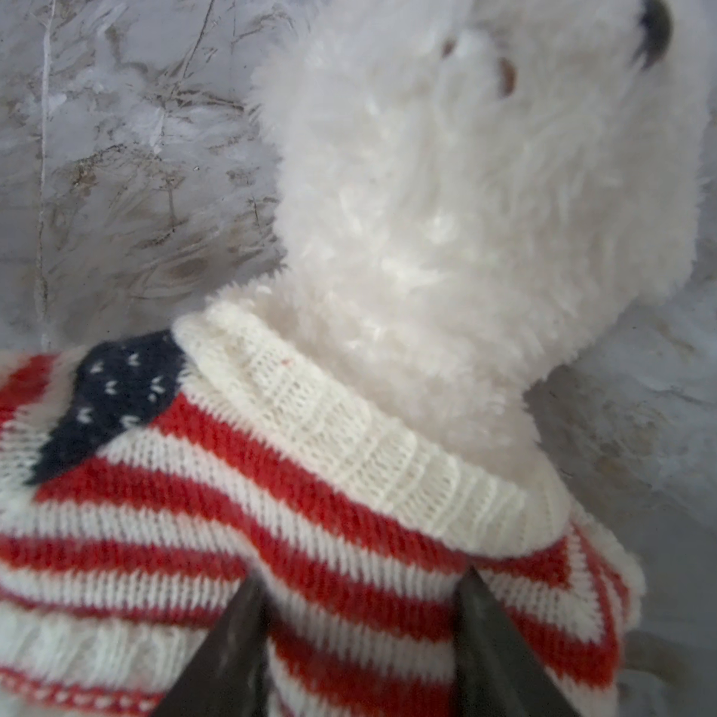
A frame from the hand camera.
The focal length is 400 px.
From the camera's view, does the black bead eye sit left or right of the gripper?
right

Measured against the teddy bear, does the red-and-white striped sweater located at (158, 464) sit left or right in the frame?
left

Which vertical direction in the frame gets the black bead eye over to the teddy bear?
down

